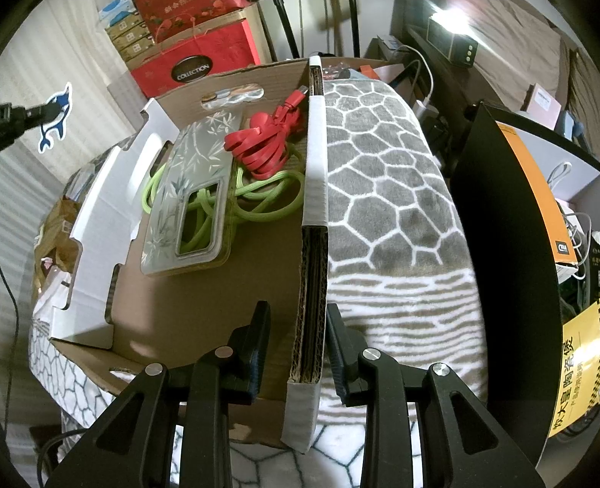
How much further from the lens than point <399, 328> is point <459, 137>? 7.4 in
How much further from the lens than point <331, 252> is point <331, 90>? 3.1 in
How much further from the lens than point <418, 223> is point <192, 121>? 2.7 in
